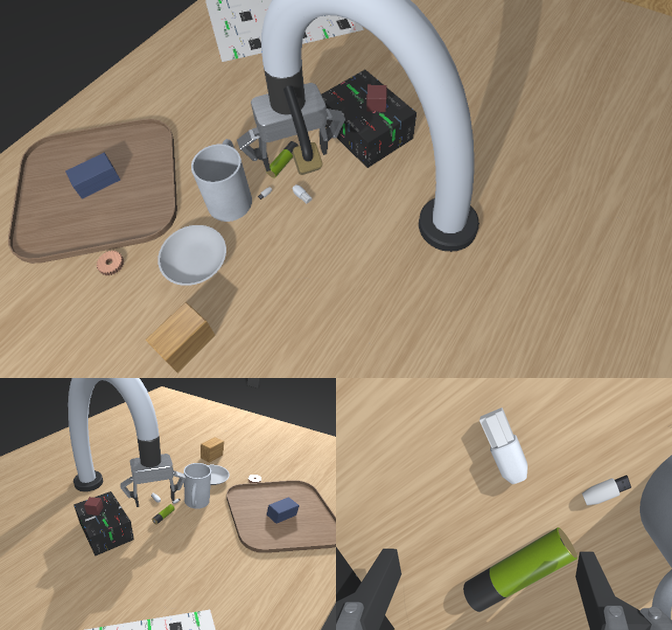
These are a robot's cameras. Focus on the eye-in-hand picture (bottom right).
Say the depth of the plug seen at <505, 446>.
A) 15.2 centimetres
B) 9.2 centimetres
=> A) 15.2 centimetres
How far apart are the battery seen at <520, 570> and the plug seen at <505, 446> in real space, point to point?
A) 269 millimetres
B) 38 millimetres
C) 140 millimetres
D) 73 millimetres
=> D) 73 millimetres
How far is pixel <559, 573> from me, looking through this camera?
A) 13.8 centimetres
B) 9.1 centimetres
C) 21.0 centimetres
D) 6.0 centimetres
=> C) 21.0 centimetres
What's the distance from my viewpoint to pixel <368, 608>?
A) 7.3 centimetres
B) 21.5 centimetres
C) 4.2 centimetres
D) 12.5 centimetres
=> D) 12.5 centimetres
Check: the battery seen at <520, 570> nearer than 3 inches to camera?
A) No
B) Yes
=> A) No
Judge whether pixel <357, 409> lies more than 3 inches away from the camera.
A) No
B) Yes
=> B) Yes
